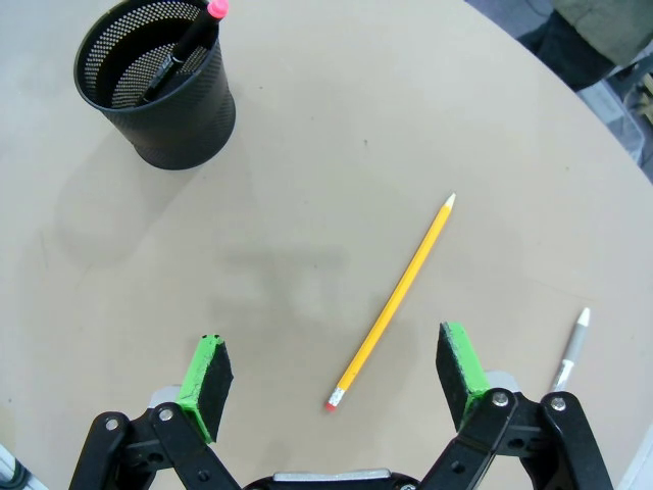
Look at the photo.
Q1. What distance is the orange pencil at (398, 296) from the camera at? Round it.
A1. 25 cm

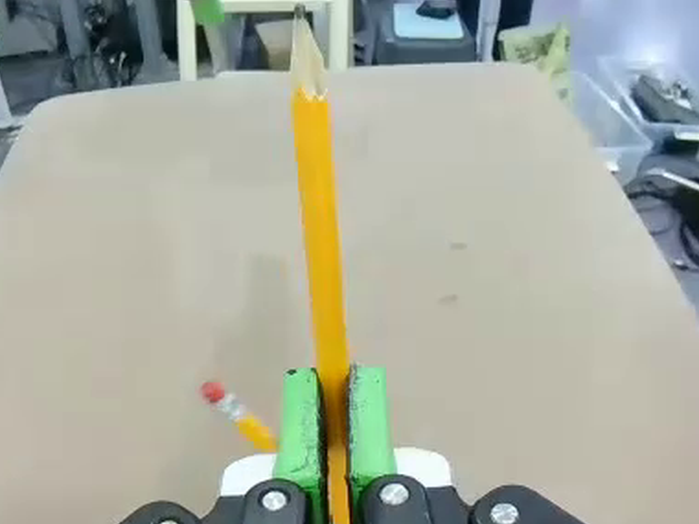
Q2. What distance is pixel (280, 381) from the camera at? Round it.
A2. 42 cm

